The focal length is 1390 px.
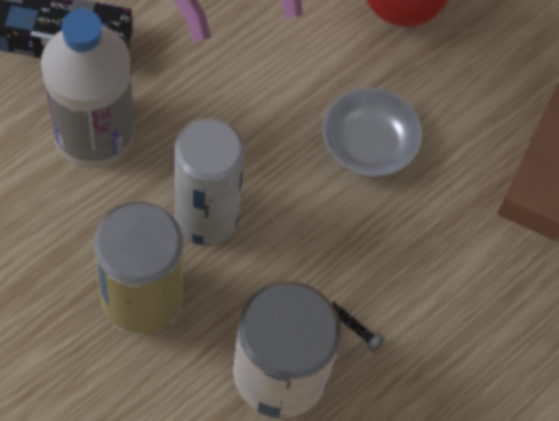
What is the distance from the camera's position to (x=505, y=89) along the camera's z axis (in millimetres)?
1232

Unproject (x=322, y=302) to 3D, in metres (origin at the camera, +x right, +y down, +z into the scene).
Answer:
(0.031, 0.067, 1.023)

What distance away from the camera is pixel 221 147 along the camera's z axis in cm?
104.2

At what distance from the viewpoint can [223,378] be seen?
110.9cm

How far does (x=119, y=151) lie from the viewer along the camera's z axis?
1166mm

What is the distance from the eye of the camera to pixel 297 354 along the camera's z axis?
1.01 metres

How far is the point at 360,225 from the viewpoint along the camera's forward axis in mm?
1171

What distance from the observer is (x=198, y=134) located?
104.5 centimetres

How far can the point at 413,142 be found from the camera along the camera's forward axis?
46.76 inches

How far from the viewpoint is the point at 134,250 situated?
1.02 metres
